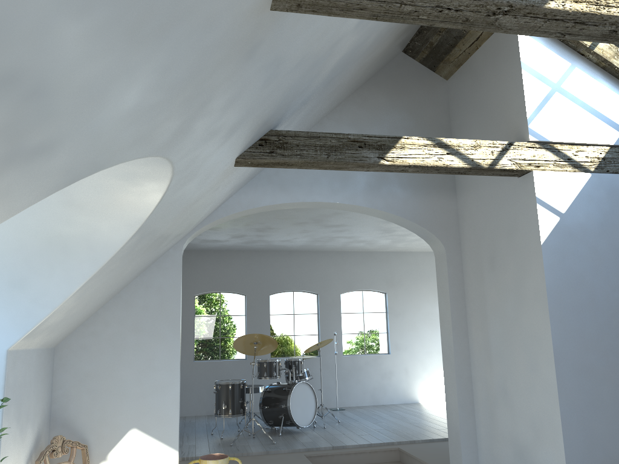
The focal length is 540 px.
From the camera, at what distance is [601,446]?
3939 mm

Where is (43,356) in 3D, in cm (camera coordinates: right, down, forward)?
(-205, 96, 414)

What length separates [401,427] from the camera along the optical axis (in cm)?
769

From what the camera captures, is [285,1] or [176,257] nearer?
[285,1]

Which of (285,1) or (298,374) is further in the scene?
(298,374)

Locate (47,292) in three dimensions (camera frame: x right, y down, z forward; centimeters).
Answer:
(-166, 38, 339)

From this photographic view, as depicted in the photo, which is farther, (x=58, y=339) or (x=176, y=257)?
(x=176, y=257)

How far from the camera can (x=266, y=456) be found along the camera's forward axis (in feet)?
20.5

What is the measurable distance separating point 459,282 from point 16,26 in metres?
4.80

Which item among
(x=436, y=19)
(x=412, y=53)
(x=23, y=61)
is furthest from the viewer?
(x=412, y=53)

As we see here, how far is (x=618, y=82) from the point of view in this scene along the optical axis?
4.62 meters

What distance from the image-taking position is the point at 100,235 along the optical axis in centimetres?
332

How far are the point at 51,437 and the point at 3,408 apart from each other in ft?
4.02

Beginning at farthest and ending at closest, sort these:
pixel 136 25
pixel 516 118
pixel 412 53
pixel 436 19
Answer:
pixel 412 53 > pixel 516 118 > pixel 436 19 > pixel 136 25

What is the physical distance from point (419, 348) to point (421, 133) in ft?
19.8

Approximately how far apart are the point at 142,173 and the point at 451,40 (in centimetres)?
359

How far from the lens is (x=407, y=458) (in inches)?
247

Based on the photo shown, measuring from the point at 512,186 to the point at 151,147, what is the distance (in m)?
3.27

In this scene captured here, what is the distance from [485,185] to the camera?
16.3 feet

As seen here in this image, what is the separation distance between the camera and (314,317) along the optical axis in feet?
33.8

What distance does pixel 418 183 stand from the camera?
5452mm

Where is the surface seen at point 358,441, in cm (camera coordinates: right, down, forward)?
(61, 265, 675)

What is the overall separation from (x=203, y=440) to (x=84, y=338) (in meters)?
3.28
